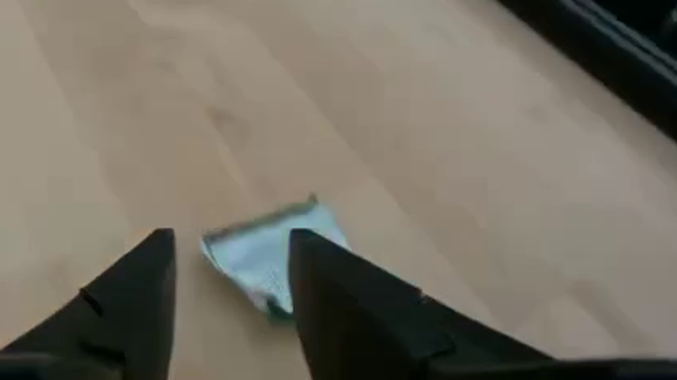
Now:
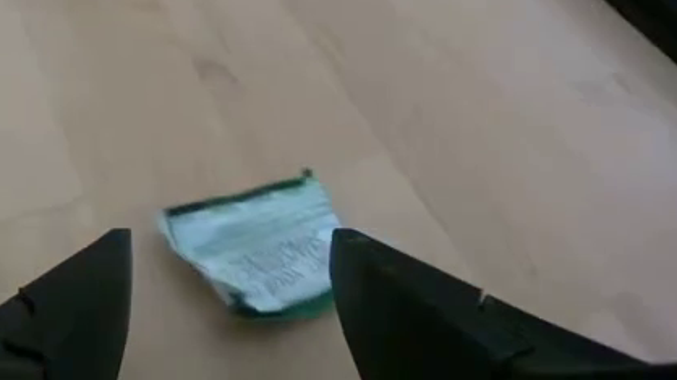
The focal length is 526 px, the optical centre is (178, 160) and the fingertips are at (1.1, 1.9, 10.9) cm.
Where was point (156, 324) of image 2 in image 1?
[205, 330]
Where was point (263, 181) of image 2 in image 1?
[276, 206]
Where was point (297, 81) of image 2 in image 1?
[294, 122]
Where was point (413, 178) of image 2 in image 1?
[399, 198]
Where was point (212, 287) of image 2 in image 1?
[249, 297]
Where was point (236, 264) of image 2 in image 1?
[266, 276]
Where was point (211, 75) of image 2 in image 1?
[223, 123]
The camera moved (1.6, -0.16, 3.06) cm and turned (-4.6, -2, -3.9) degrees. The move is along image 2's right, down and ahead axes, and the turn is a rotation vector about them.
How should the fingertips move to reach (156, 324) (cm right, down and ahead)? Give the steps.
In image 1: (205, 330)
Lens distortion: small
With the camera's turn undone = (205, 330) rotated by (4.6, 2, 3.9) degrees = (213, 287)
Disparity in x = 213 − 156 = 57 px
Pixels from centre = 213 − 178 = 35 px
Depth = (focal length × move right − pixels from centre × move ahead) ÷ disparity = (526 × 1.6 − 35 × 3.06) ÷ 57 = (841.6 − 107.1) ÷ 57 = 734.5 ÷ 57 = 12.9 cm
Right of the camera = (x − centre x) × depth ÷ focal length = (156 − 178) × 12.9 ÷ 526 = -0.5 cm
Down from the camera = (y − centre y) × depth ÷ focal length = (324 − 160) × 12.9 ÷ 526 = 4.0 cm
Offset = (right, down, depth) − fingertips = (-0.5, 4.0, 12.9) − (1.1, 1.9, 10.9) = (-1.6, 2.1, 2.0) cm
If I closed now, would that point be between the fingertips? no
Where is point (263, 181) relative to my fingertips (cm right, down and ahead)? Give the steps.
In image 1: (276, 206)
Lens distortion: small
With the camera's turn undone = (276, 206) rotated by (4.6, 2, 3.9) degrees = (293, 171)
Disparity in x = 293 − 263 = 30 px
Pixels from centre = 293 − 178 = 115 px
Depth = (focal length × move right − pixels from centre × move ahead) ÷ disparity = (526 × 1.6 − 115 × 3.06) ÷ 30 = (841.6 − 351.9) ÷ 30 = 489.7 ÷ 30 = 16.3 cm
Right of the camera = (x − centre x) × depth ÷ focal length = (263 − 178) × 16.3 ÷ 526 = 2.6 cm
Down from the camera = (y − centre y) × depth ÷ focal length = (181 − 160) × 16.3 ÷ 526 = 0.7 cm
Offset = (right, down, depth) − fingertips = (2.6, 0.7, 16.3) − (1.1, 1.9, 10.9) = (1.5, -1.2, 5.4) cm
If I closed now, would that point be between the fingertips? no
